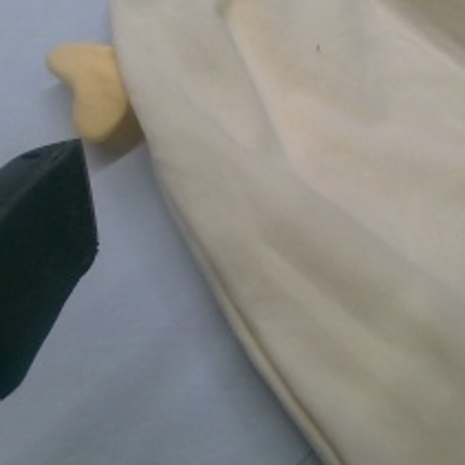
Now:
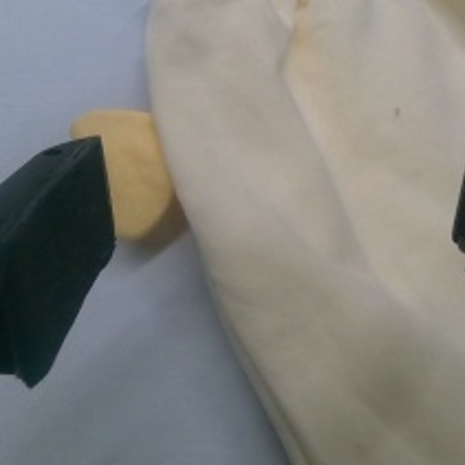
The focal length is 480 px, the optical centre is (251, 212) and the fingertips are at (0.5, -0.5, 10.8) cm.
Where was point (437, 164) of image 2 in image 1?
[350, 89]
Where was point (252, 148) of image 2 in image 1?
[195, 73]
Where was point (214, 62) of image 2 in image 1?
[165, 4]
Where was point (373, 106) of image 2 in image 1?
[298, 44]
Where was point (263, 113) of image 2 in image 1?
[205, 46]
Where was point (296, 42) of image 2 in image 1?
out of view
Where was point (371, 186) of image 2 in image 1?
[295, 106]
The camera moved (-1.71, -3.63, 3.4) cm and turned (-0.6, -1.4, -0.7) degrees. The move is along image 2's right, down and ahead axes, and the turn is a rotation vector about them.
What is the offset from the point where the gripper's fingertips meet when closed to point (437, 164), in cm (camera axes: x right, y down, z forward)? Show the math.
Same point in image 1: (350, 89)
Lens distortion: small
Corrected for the turn = (350, 89) rotated by (0.6, 1.4, 0.7) degrees = (364, 84)
Parallax in y = 84 - 164 = -80 px
Pixels from centre = 84 - 212 = -128 px
Depth = (focal length · move down - pixels from centre · move ahead) / parallax = (480 · (-3.63) - (-128) · 3.4) / (-80) = (-1742.4 - (-435.2)) / (-80) = -1307.2 / (-80) = 16.3 cm
Right of the camera = (x - centre x) · depth / focal length = (437 - 251) · 16.3 / 480 = 6.3 cm
Down from the camera = (y - centre y) · depth / focal length = (164 - 212) · 16.3 / 480 = -1.6 cm
Offset = (right, down, depth) - fingertips = (6.3, -1.6, 16.3) - (0.5, -0.5, 10.8) = (5.8, -1.1, 5.5) cm
Between the fingers? no
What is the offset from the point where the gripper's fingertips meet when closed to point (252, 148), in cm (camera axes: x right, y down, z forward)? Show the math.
Same point in image 1: (195, 73)
Lens distortion: small
Corrected for the turn = (195, 73) rotated by (0.6, 1.4, 0.7) degrees = (208, 67)
Parallax in y = 67 - 148 = -81 px
Pixels from centre = 67 - 212 = -145 px
Depth = (focal length · move down - pixels from centre · move ahead) / parallax = (480 · (-3.63) - (-145) · 3.4) / (-81) = (-1742.4 - (-493)) / (-81) = -1249.4 / (-81) = 15.4 cm
Right of the camera = (x - centre x) · depth / focal length = (252 - 251) · 15.4 / 480 = 0.0 cm
Down from the camera = (y - centre y) · depth / focal length = (148 - 212) · 15.4 / 480 = -2.1 cm
Offset = (right, down, depth) - fingertips = (0.0, -2.1, 15.4) - (0.5, -0.5, 10.8) = (-0.5, -1.6, 4.6) cm
Between the fingers? no
